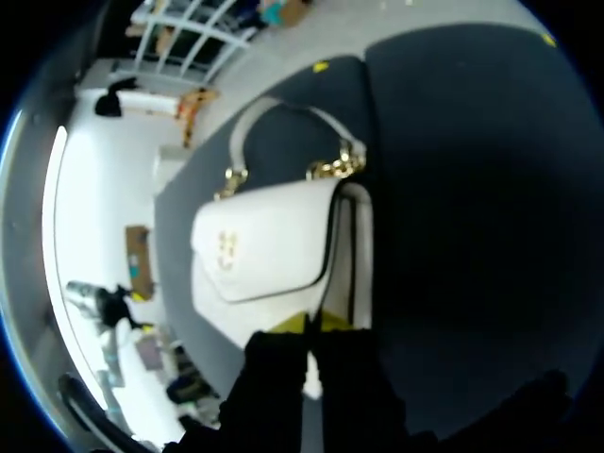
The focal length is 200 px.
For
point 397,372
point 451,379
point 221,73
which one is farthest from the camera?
point 221,73

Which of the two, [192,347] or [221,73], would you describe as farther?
[221,73]

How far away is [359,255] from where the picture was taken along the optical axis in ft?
0.41

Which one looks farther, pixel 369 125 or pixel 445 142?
pixel 369 125

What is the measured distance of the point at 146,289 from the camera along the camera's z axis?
173.5 cm

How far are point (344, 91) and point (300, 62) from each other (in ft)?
5.28

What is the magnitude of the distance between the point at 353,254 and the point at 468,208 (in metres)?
0.08

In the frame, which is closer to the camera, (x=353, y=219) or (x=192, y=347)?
(x=353, y=219)

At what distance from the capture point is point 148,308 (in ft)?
7.00

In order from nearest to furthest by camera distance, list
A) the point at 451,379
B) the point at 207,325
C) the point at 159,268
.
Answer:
the point at 451,379 → the point at 207,325 → the point at 159,268

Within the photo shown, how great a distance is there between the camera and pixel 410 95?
4.18 inches

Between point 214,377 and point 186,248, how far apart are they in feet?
1.18

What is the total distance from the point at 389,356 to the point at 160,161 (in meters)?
2.75

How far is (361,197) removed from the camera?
0.412 ft

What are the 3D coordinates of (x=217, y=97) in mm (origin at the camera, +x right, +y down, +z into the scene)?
(-1277, -1876, 2067)

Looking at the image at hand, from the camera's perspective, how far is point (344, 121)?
0.14m

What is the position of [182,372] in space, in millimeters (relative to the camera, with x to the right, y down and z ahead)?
(-1956, 2101, 2059)

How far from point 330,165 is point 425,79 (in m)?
0.10

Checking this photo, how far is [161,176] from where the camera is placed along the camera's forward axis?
197.1 centimetres

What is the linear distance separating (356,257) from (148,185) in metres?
3.19

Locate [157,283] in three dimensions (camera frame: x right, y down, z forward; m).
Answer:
(-2.214, 0.705, 2.219)

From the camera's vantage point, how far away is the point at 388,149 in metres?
0.12

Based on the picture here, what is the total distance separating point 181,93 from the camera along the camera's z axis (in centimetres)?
213.9
